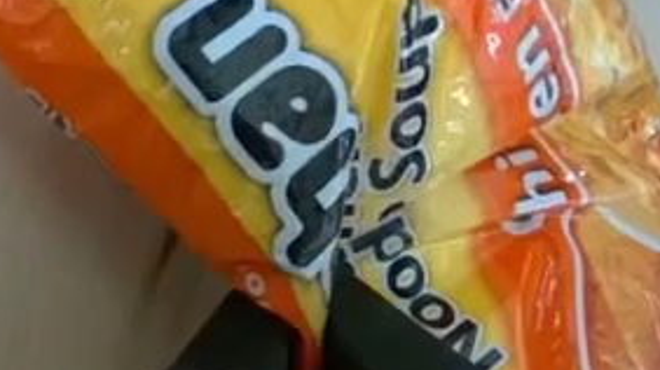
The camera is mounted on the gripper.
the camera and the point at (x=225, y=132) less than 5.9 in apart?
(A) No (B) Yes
B
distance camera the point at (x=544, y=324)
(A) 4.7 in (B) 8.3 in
A
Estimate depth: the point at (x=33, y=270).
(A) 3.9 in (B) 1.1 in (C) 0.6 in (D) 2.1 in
A
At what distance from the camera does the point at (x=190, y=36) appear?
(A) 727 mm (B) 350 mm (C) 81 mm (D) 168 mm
C
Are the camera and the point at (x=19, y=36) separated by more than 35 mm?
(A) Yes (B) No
A
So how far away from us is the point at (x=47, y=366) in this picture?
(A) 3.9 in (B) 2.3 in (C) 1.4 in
A
